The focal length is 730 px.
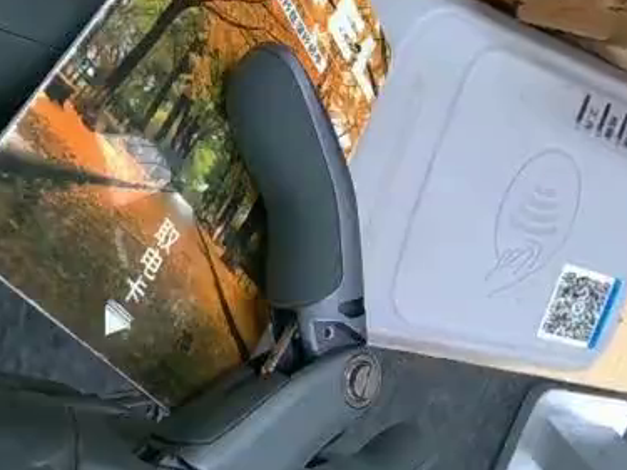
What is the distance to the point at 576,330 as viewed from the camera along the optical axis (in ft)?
0.670

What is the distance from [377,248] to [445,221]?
0.019m

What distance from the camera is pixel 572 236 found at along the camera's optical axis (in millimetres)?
193

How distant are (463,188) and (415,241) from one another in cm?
1.8

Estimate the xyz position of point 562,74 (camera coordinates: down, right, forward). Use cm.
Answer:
(-3.9, 6.1, 17.7)

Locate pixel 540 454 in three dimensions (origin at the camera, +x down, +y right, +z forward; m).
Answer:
(0.415, 0.431, 1.356)

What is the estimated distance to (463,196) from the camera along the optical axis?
0.177m

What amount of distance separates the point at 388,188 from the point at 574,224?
58 millimetres

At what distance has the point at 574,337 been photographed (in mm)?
205

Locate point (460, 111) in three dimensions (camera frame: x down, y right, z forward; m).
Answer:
(-0.029, 0.034, 0.170)

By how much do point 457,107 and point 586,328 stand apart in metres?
0.081

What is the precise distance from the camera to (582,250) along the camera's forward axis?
196 millimetres

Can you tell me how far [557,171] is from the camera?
18.5 centimetres

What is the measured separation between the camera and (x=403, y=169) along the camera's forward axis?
169mm

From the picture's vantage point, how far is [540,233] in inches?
7.44

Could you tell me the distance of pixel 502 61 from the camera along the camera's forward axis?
0.557 ft

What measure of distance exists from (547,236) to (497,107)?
1.56 inches

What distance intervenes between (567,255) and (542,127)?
3.7 cm
